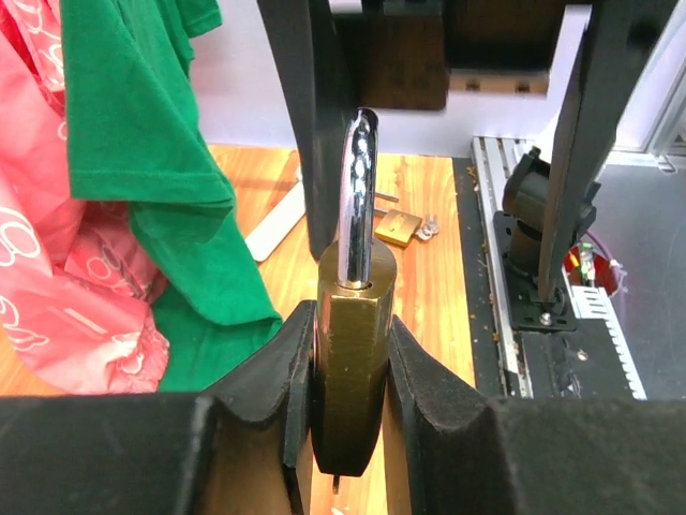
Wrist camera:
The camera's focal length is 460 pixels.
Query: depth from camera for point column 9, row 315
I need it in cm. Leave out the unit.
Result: 32.7
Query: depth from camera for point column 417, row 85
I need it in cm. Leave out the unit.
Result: 17.9
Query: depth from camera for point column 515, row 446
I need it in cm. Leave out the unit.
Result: 3.6
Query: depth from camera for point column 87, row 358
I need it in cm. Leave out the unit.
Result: 37.9
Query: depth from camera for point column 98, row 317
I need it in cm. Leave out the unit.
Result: 35.4
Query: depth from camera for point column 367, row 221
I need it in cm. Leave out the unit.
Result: 8.9
